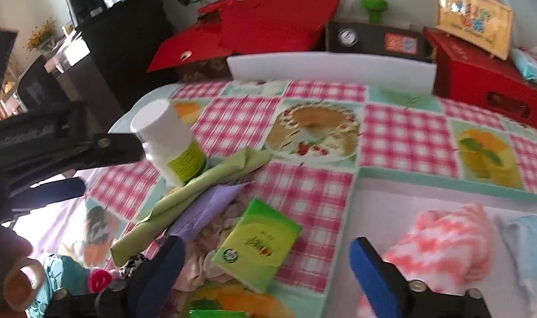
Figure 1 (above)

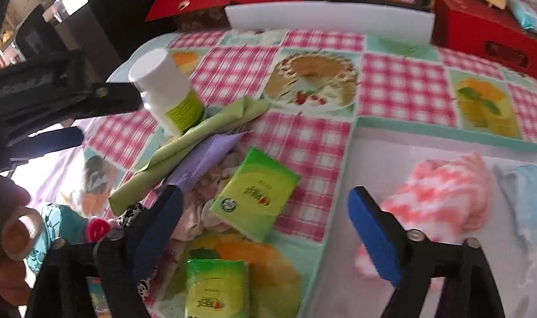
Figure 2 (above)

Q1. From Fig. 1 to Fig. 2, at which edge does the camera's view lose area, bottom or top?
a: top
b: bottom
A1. a

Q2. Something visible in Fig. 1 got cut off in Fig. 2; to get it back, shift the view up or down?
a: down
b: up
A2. b

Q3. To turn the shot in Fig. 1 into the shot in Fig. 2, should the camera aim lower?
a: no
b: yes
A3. b

